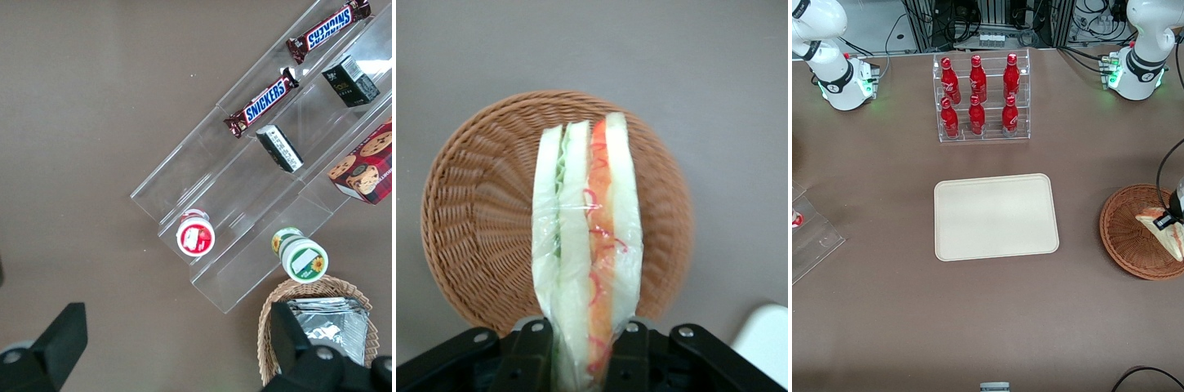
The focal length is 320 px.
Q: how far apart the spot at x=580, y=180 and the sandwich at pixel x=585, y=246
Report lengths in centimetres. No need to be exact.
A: 3 centimeters
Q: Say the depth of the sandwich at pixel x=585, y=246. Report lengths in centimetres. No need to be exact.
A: 12 centimeters
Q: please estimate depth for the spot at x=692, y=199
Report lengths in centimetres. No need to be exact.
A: 38 centimeters
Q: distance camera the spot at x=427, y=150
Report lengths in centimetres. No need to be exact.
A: 40 centimeters
